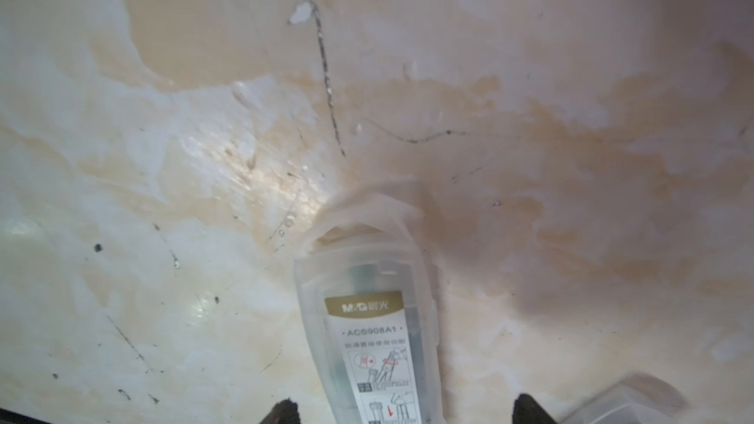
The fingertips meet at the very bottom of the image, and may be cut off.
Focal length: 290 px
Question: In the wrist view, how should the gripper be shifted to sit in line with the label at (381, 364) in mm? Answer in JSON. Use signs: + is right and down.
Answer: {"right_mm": -9, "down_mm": -9}

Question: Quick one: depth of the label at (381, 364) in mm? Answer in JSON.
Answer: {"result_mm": 103}

